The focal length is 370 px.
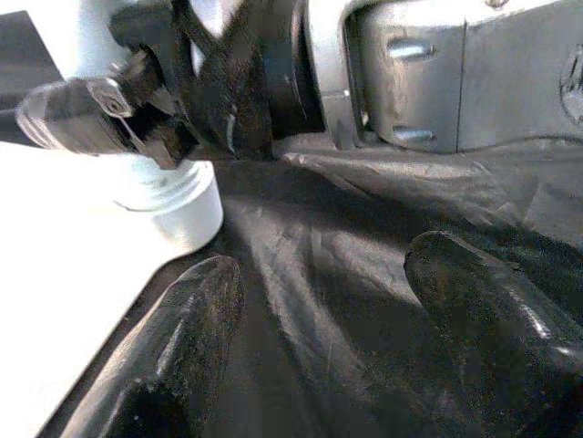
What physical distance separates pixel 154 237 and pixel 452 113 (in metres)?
0.138

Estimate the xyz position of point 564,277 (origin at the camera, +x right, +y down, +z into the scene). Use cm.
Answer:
(11.9, 2.6, 16.2)

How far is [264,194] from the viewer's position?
0.698 feet

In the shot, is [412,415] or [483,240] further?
[483,240]

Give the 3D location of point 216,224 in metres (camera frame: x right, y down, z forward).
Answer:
(-0.040, 0.002, 0.188)

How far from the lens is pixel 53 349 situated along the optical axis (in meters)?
0.144

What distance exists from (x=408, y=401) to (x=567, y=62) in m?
0.118

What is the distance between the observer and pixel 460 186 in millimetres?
202

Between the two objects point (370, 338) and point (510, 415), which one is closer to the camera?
point (510, 415)

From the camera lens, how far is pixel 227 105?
90 millimetres

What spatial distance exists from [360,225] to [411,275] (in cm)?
9.1

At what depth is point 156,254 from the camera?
175 mm

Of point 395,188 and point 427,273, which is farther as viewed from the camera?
point 395,188

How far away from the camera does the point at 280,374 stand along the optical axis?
14.5 cm

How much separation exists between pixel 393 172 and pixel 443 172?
0.088 ft

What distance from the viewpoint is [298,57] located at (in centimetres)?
8.4

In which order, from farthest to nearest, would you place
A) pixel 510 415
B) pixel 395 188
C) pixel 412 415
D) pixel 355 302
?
pixel 395 188
pixel 355 302
pixel 412 415
pixel 510 415

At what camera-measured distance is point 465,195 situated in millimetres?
198

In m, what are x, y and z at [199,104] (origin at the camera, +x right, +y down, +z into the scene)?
(-0.024, -0.029, 0.092)

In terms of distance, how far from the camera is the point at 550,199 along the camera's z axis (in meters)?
0.190

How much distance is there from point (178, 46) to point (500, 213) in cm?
17.3

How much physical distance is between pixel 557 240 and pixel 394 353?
10.0cm

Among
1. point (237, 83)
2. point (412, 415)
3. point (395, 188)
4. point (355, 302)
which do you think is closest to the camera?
point (237, 83)
